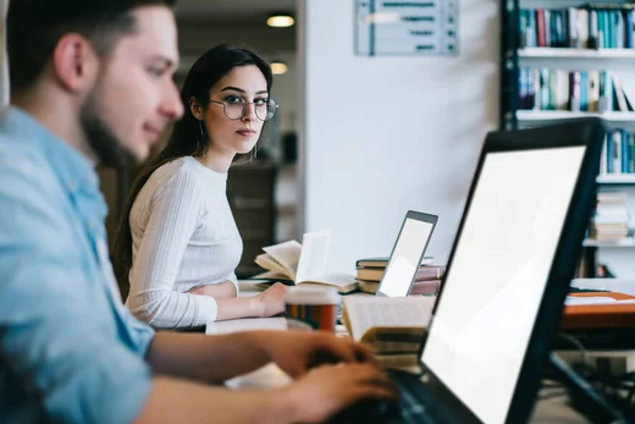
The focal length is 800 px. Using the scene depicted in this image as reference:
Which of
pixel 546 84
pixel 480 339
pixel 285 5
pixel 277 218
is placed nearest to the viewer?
pixel 480 339

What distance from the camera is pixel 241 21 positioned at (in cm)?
911

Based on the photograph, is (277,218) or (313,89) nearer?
(313,89)

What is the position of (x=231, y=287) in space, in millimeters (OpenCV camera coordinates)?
(-232, 204, 2149)

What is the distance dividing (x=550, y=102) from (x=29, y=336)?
4.28 meters

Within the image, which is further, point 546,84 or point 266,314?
point 546,84

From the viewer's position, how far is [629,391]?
1114 millimetres

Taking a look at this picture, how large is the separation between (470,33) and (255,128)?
2866mm

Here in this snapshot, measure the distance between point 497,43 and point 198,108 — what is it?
9.79 ft

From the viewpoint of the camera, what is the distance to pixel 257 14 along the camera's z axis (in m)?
8.61

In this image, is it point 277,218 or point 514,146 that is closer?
point 514,146

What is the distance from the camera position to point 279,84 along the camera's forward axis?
1208 cm

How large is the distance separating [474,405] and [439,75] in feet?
13.4

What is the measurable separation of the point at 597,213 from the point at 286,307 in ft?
11.7

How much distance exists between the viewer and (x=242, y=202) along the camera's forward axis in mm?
8266

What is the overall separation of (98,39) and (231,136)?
4.49ft

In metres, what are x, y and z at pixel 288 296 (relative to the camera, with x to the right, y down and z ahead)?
(-0.05, 0.15, 1.41)

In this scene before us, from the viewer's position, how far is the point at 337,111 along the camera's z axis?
480 cm

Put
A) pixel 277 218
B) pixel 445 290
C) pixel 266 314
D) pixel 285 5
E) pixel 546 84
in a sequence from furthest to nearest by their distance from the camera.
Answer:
pixel 277 218 > pixel 285 5 > pixel 546 84 > pixel 266 314 > pixel 445 290

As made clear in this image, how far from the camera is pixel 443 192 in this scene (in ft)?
15.9

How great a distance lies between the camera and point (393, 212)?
4841 millimetres

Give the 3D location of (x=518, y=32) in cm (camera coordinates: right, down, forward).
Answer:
(112, -100, 451)

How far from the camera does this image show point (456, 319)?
3.51ft
